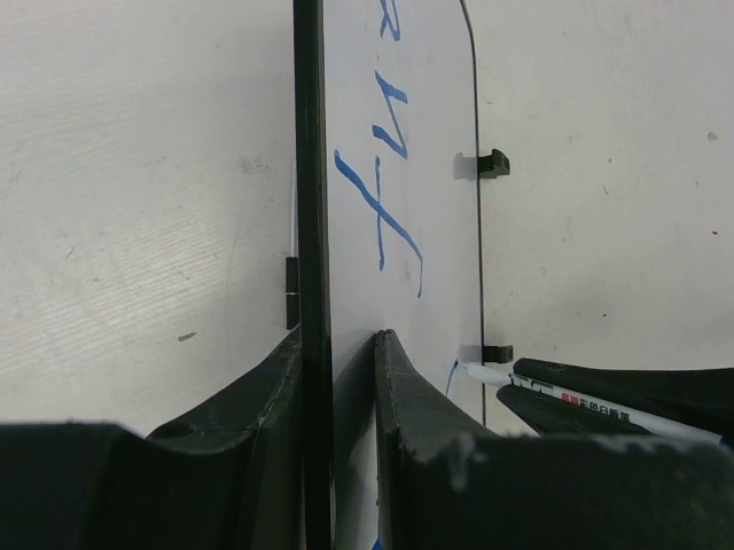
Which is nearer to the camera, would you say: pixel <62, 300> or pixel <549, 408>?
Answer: pixel <549, 408>
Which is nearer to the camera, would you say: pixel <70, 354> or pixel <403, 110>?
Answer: pixel <403, 110>
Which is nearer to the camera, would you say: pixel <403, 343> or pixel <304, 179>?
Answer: pixel <304, 179>
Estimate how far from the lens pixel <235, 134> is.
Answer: about 35.8 cm
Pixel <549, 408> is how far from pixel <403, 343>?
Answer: about 9.4 cm
